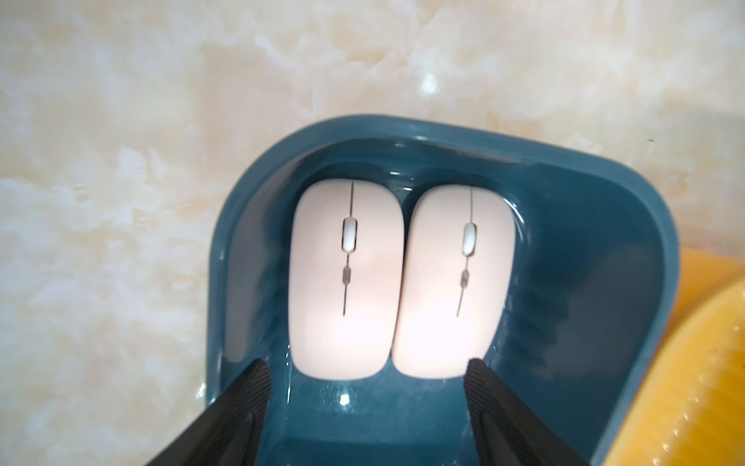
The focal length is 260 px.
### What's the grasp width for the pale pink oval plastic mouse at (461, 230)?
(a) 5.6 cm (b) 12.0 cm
a

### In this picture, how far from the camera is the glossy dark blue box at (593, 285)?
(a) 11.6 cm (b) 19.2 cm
a

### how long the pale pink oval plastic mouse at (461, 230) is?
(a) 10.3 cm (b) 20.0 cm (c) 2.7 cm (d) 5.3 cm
a

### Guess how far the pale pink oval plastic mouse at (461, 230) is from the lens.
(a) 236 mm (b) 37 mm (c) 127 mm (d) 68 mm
c

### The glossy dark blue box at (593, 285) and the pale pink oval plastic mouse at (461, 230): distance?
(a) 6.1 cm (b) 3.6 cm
a

